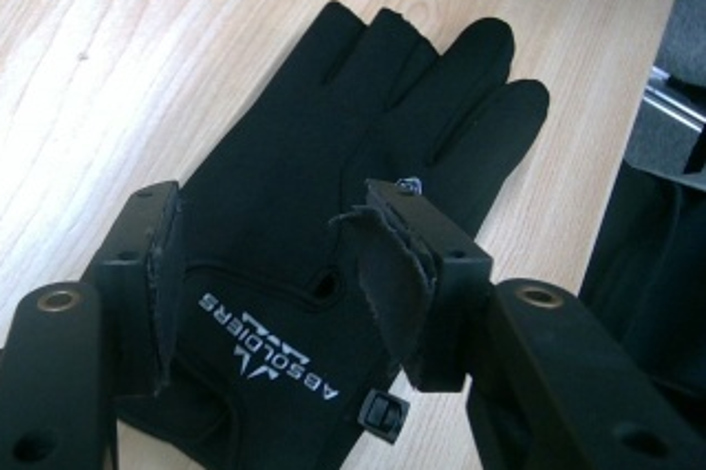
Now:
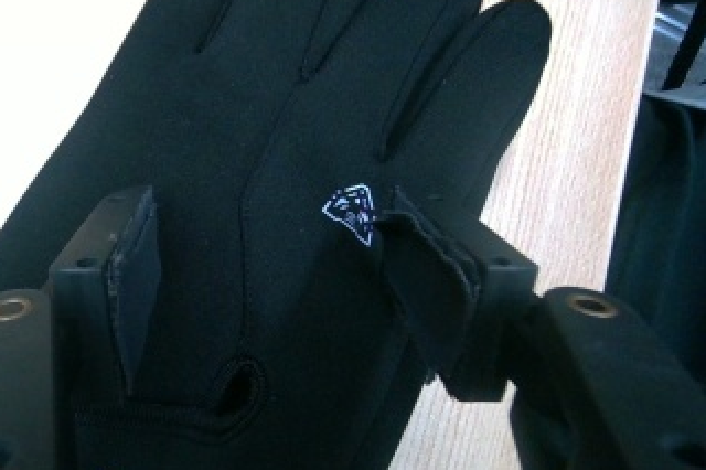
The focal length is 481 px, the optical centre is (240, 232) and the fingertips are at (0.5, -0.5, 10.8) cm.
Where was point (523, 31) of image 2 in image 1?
[531, 100]
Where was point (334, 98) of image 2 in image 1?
[401, 125]
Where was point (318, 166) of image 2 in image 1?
[390, 162]
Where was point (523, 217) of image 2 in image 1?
[525, 227]
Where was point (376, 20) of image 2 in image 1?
[435, 82]
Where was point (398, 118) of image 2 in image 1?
[443, 141]
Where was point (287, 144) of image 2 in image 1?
[373, 147]
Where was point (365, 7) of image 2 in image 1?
[428, 73]
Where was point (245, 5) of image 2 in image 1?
[355, 61]
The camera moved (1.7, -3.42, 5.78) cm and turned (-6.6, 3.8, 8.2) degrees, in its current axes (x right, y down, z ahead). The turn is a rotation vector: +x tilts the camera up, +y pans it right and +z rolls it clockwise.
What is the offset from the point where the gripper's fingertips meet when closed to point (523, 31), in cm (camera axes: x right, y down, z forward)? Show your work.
In image 1: (531, 100)
Lens distortion: small
With the camera's turn undone = (531, 100) rotated by (6.6, -3.8, -8.2) degrees = (475, 5)
Disparity in x = 475 − 523 = -48 px
Pixels from centre = 475 − 240 = 235 px
Depth = (focal length × move right − pixels from centre × move ahead) ÷ disparity = (481 × 1.7 − 235 × 5.78) ÷ (-48) = (817.7 − 1358.3) ÷ (-48) = -540.6 ÷ (-48) = 11.3 cm
Right of the camera = (x − centre x) × depth ÷ focal length = (523 − 240) × 11.3 ÷ 481 = 6.6 cm
Down from the camera = (y − centre y) × depth ÷ focal length = (31 − 232) × 11.3 ÷ 481 = -4.7 cm
From the fingertips = (right, down, depth) − fingertips = (6.6, -4.7, 11.3) − (0.5, -0.5, 10.8) = (6.1, -4.2, 0.5) cm
Between the fingers? no
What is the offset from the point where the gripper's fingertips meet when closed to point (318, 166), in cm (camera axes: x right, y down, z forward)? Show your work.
In image 1: (390, 162)
Lens distortion: small
With the camera's turn undone = (390, 162) rotated by (6.6, -3.8, -8.2) degrees = (344, 87)
Disparity in y = 87 − 166 = -79 px
Pixels from centre = 87 − 232 = -145 px
Depth = (focal length × move down − pixels from centre × move ahead) ÷ disparity = (481 × (-3.42) − (-145) × 5.78) ÷ (-79) = (-1645.02 − (-838.1)) ÷ (-79) = -806.92 ÷ (-79) = 10.2 cm
Right of the camera = (x − centre x) × depth ÷ focal length = (318 − 240) × 10.2 ÷ 481 = 1.7 cm
Down from the camera = (y − centre y) × depth ÷ focal length = (166 − 232) × 10.2 ÷ 481 = -1.4 cm
From the fingertips = (right, down, depth) − fingertips = (1.7, -1.4, 10.2) − (0.5, -0.5, 10.8) = (1.2, -0.9, -0.6) cm
Between the fingers? maybe
